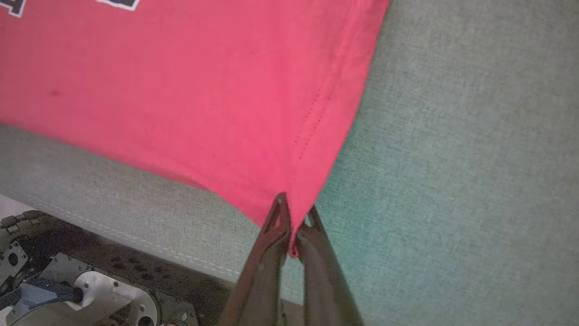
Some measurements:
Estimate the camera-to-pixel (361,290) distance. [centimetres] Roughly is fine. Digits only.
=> 15
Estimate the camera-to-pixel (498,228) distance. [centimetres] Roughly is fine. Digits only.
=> 13
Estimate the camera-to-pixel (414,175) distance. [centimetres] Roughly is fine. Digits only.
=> 14
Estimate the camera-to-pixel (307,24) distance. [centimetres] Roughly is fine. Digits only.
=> 12
